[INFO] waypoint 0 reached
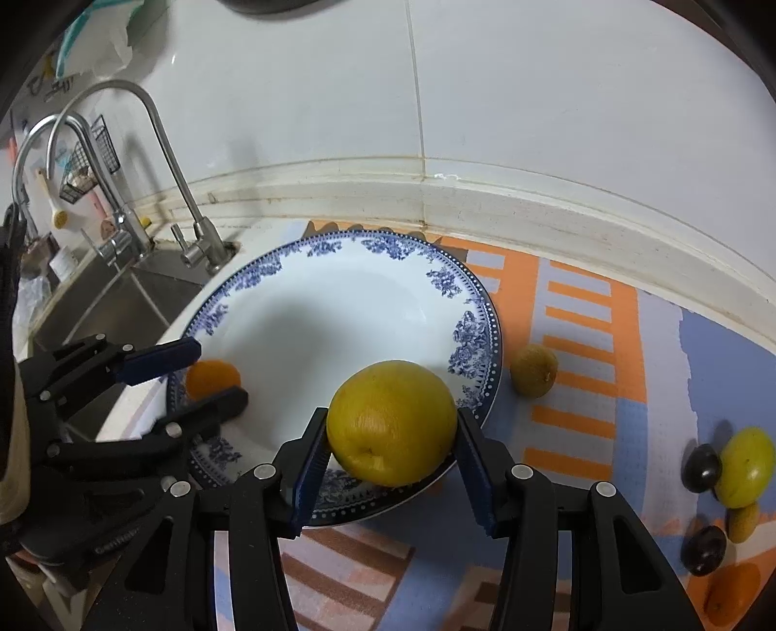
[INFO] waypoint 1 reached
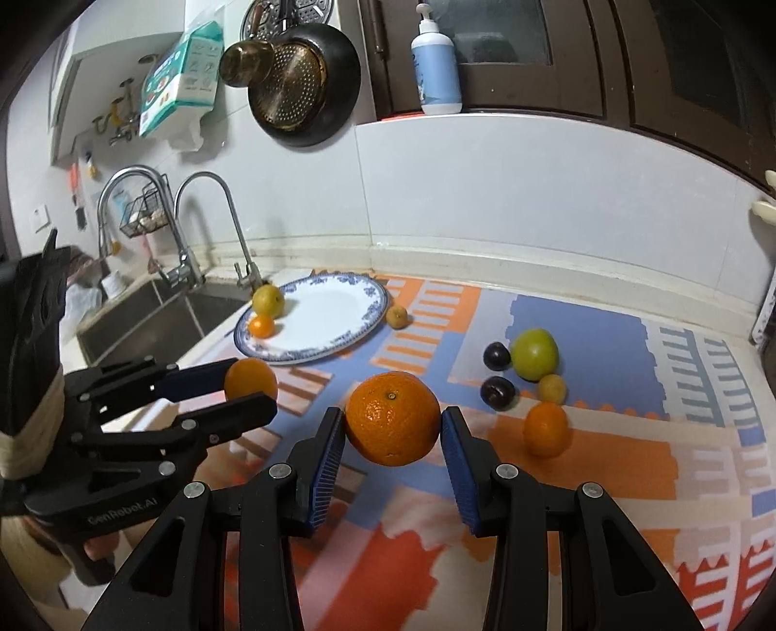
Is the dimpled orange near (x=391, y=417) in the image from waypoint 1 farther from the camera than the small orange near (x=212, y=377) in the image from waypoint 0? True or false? false
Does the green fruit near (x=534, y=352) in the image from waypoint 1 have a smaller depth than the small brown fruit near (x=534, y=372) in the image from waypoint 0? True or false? false
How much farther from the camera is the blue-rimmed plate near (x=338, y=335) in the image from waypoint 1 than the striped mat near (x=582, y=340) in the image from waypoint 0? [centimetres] 18.9 centimetres
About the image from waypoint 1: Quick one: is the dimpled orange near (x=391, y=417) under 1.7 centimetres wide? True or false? false
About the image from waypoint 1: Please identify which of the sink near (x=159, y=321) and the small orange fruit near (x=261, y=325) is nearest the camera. the small orange fruit
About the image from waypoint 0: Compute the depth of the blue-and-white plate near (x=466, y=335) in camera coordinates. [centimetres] around 16.4 centimetres
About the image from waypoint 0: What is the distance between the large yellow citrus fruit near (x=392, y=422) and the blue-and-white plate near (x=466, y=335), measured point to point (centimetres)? around 9.0 centimetres
